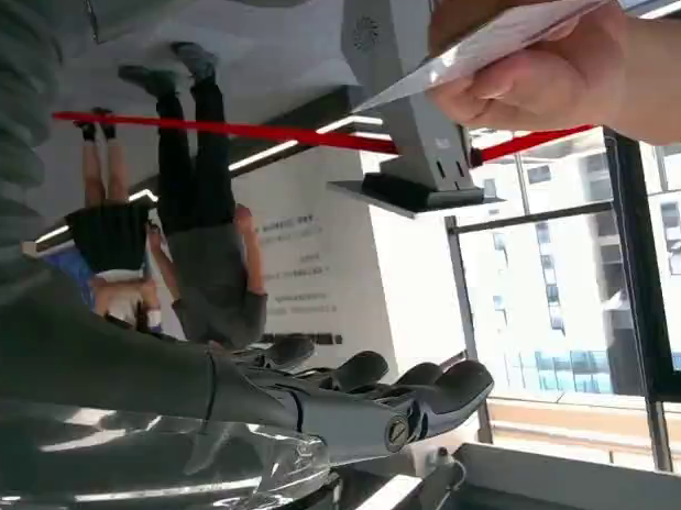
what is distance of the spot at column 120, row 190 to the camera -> About 3.09 metres
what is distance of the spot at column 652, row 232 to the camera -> About 2.97 metres
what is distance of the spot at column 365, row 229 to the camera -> About 3.22 metres
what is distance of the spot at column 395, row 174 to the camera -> About 1.30 metres
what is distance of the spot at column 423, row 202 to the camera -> About 1.17 metres
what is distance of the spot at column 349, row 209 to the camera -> About 3.31 metres
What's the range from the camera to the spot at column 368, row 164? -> About 3.18 metres
